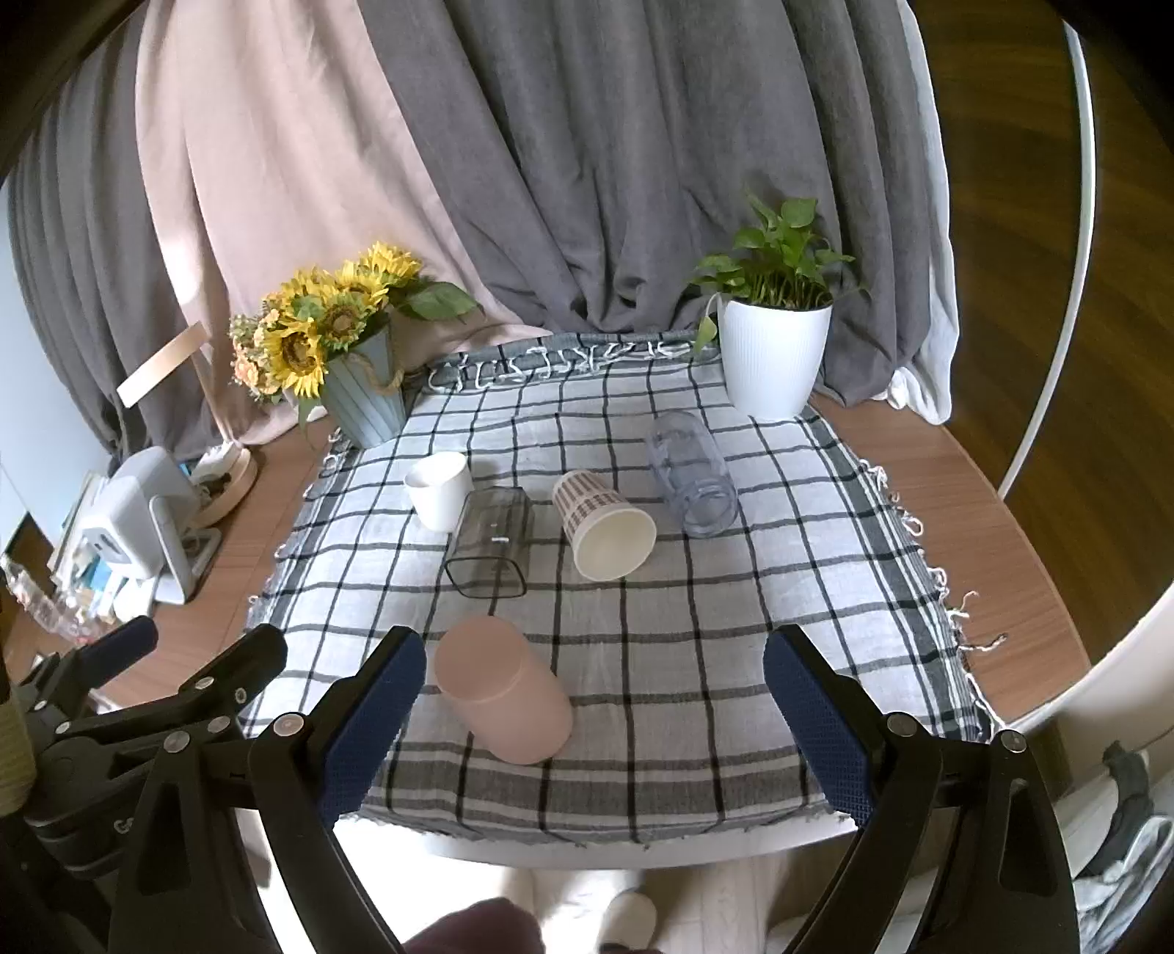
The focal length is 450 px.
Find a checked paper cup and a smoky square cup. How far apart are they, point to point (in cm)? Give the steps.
Checked paper cup: at (602, 523), depth ~ 35.3 cm
Smoky square cup: at (490, 541), depth ~ 37.1 cm
Gap across the image ~ 9.5 cm
Depth gap = 37.1 - 35.3 = 1.8 cm
Distance = sqrt(gap across the image**2 + depth gap**2) = sqrt(9.5**2 + 1.8**2) = 9.7 cm
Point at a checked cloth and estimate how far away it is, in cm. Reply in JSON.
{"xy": [698, 602], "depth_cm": 36.2}
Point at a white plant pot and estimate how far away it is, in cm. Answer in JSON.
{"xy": [775, 345], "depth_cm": 44.7}
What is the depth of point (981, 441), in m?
0.42
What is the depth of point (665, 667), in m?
0.32
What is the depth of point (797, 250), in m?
0.37
